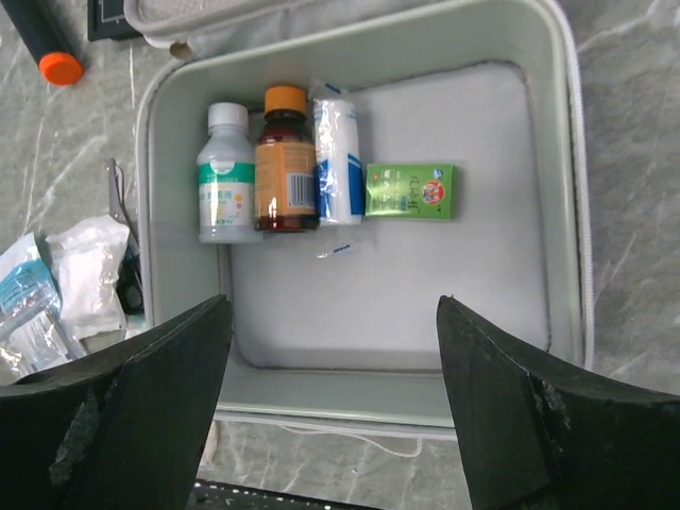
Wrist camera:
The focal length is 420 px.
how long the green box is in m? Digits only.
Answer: 0.056
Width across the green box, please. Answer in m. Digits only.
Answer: 0.034
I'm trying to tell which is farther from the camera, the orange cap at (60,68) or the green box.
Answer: orange cap
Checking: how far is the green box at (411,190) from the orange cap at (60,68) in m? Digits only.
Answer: 0.351
